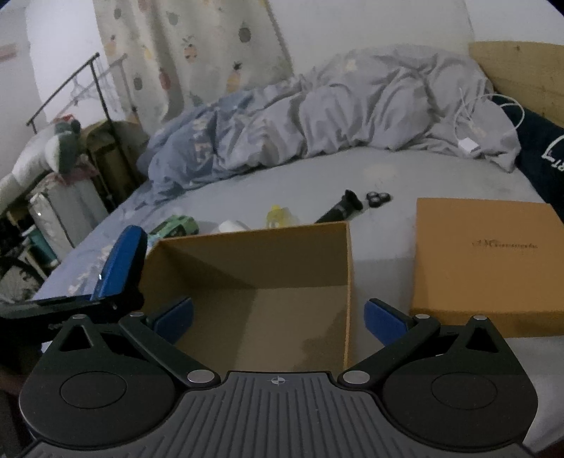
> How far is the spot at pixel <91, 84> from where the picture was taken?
120.7 centimeters
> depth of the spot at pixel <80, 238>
106.7 centimeters
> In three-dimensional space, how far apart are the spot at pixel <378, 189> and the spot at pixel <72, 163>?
121.6 centimeters
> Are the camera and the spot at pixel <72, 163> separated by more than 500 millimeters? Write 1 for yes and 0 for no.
1
